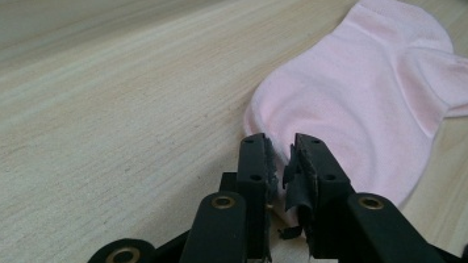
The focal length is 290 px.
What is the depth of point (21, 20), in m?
0.122
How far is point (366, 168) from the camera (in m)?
0.102
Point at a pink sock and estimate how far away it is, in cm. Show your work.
Position in the image: (366, 92)
Opposite edges: (311, 48), (425, 162)
Size in pixels = √((425 − 311)² + (162 − 48)²) = 161 px
Physical size ≈ 7.7 cm
Depth = focal length × physical size ÷ size in pixels = 290 × 7.7 ÷ 161 = 13.9 cm
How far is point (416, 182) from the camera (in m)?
0.111
